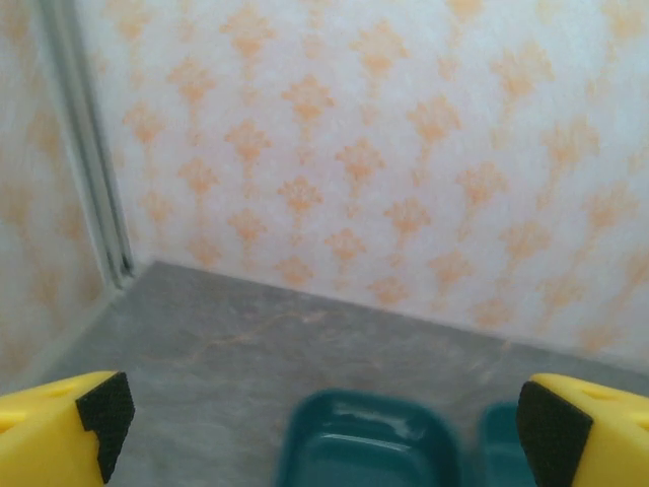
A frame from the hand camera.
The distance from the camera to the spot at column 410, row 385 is 49.0 cm.
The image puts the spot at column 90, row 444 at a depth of 7.8 cm.
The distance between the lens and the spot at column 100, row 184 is 55.9 cm.
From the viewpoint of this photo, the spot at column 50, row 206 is 50.6 cm away.
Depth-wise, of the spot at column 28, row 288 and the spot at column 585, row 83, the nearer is the spot at column 585, row 83.
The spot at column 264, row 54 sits 44.2 cm from the camera.
